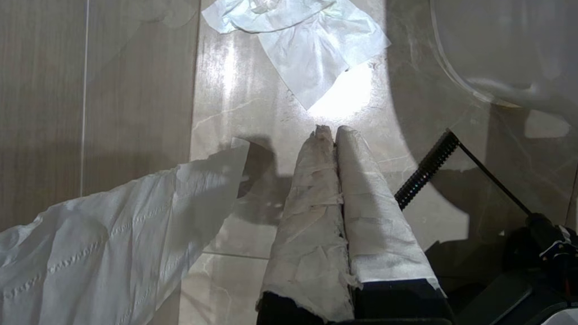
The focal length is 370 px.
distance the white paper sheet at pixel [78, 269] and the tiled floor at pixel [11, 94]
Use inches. 6.0 inches.
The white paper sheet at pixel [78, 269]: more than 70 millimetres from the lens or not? Yes.
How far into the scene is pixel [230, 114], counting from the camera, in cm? 56.3 centimetres.
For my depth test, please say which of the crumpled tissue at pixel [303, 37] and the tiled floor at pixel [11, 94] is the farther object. The crumpled tissue.
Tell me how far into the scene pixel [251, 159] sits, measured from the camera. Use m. 0.572 metres.
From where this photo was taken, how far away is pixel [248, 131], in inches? 22.3 inches.
